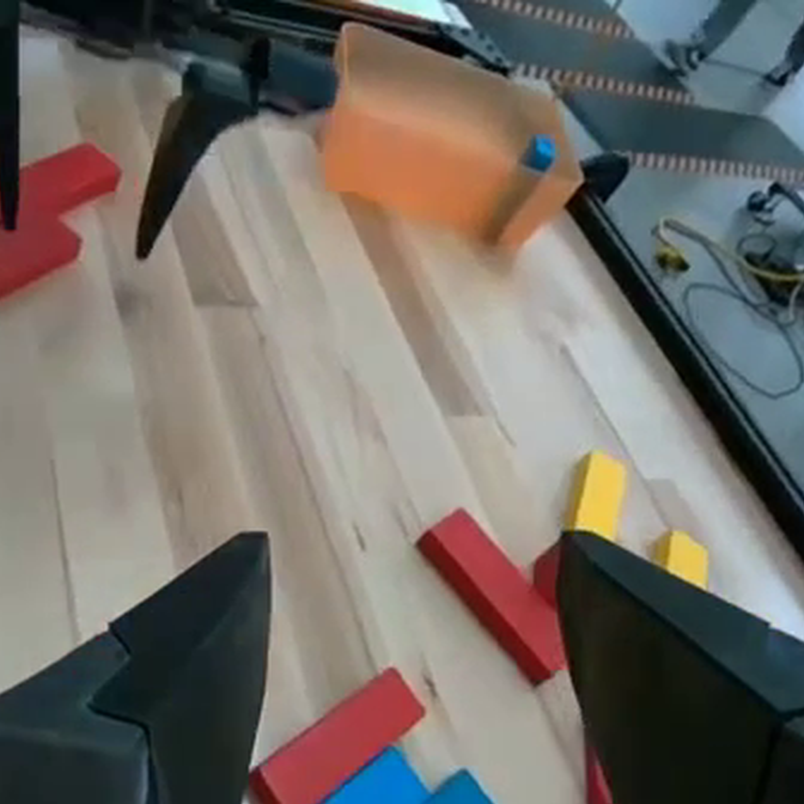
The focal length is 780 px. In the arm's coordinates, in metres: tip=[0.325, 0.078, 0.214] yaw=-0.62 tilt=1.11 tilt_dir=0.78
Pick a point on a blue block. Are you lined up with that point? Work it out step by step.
Blue block: pixel (381, 798)
Where the gripper would land if lowered vertically: below the picture
Offset right in the picture ≈ 0.078 m
Offset up in the picture ≈ 0.032 m
Picture right, in the arm's axes = (cos(yaw), sin(yaw)) = (cos(-0.62), sin(-0.62)) = (0.814, -0.581)
Picture up, in the arm's axes = (-sin(yaw), cos(yaw)) = (0.581, 0.814)
Move = offset right × picture right + offset up × picture up = 0.078 × (0.814, -0.581) + 0.032 × (0.581, 0.814) = (0.082, -0.019) m
Target = tip + move = (0.325, 0.078) + (0.082, -0.019) = (0.407, 0.059) m
Length of the move = √(0.082² + (-0.019)²) = 0.084 m
Lined up (within 0.02 m)? 0.084 ≥ 0.02, so no
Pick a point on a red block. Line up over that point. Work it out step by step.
Red block: pixel (369, 719)
Where the gripper would land if lowered vertically: below the picture
Offset right in the picture ≈ 0.073 m
Offset up in the picture ≈ 0.062 m
Picture right, in the arm's axes = (cos(yaw), sin(yaw)) = (cos(-0.62), sin(-0.62)) = (0.814, -0.581)
Picture up, in the arm's axes = (-sin(yaw), cos(yaw)) = (0.581, 0.814)
Move = offset right × picture right + offset up × picture up = 0.073 × (0.814, -0.581) + 0.062 × (0.581, 0.814) = (0.095, 0.008) m
Target = tip + move = (0.325, 0.078) + (0.095, 0.008) = (0.420, 0.086) m
Length of the move = √(0.095² + 0.008²) = 0.095 m
Lined up before the move (within 0.02 m)? 0.095 ≥ 0.02, so no
